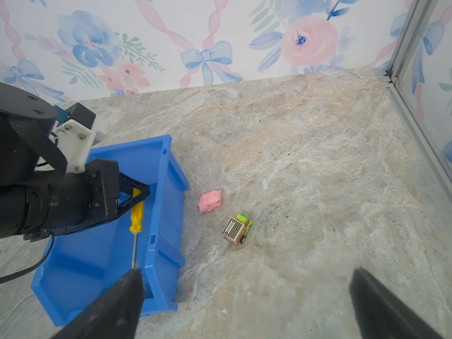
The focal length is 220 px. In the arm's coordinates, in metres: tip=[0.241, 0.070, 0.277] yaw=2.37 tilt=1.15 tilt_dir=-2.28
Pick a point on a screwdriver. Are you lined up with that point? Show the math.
Screwdriver: at (138, 209)
Where the gripper would land, going straight down: (271, 324)
Gap right in the picture ≈ -0.186 m
Gap up in the picture ≈ 0.130 m
Picture right, in the arm's axes = (cos(yaw), sin(yaw)) = (cos(2.37), sin(2.37)) = (-0.717, 0.697)
Picture up, in the arm's axes = (-sin(yaw), cos(yaw)) = (-0.697, -0.717)
Move = gap right · picture right + gap up · picture up = -0.186 · (-0.717, 0.697) + 0.130 · (-0.697, -0.717) = (0.043, -0.223) m
Goal = tip + move = (0.241, 0.070) + (0.043, -0.223) = (0.284, -0.153) m
Length of the move = √(0.043² + (-0.223)²) = 0.227 m
Lined up (within 0.02 m)? 0.227 ≥ 0.02, so no
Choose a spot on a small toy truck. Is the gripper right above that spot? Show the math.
Small toy truck: at (236, 230)
Where the gripper would land, going straight down: (271, 324)
Gap right in the picture ≈ -0.047 m
Gap up in the picture ≈ 0.112 m
Picture right, in the arm's axes = (cos(yaw), sin(yaw)) = (cos(2.37), sin(2.37)) = (-0.717, 0.697)
Picture up, in the arm's axes = (-sin(yaw), cos(yaw)) = (-0.697, -0.717)
Move = gap right · picture right + gap up · picture up = -0.047 · (-0.717, 0.697) + 0.112 · (-0.697, -0.717) = (-0.044, -0.113) m
Goal = tip + move = (0.241, 0.070) + (-0.044, -0.113) = (0.197, -0.043) m
Length of the move = √((-0.044)² + (-0.113)²) = 0.121 m
Lined up (within 0.02 m)? 0.121 ≥ 0.02, so no
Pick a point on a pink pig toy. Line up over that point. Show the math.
Pink pig toy: at (208, 200)
Where the gripper would land, going straight down: (271, 324)
Gap right in the picture ≈ -0.100 m
Gap up in the picture ≈ 0.169 m
Picture right, in the arm's axes = (cos(yaw), sin(yaw)) = (cos(2.37), sin(2.37)) = (-0.717, 0.697)
Picture up, in the arm's axes = (-sin(yaw), cos(yaw)) = (-0.697, -0.717)
Move = gap right · picture right + gap up · picture up = -0.100 · (-0.717, 0.697) + 0.169 · (-0.697, -0.717) = (-0.046, -0.191) m
Goal = tip + move = (0.241, 0.070) + (-0.046, -0.191) = (0.195, -0.121) m
Length of the move = √((-0.046)² + (-0.191)²) = 0.196 m
Already lined up (within 0.02 m)? 0.196 ≥ 0.02, so no
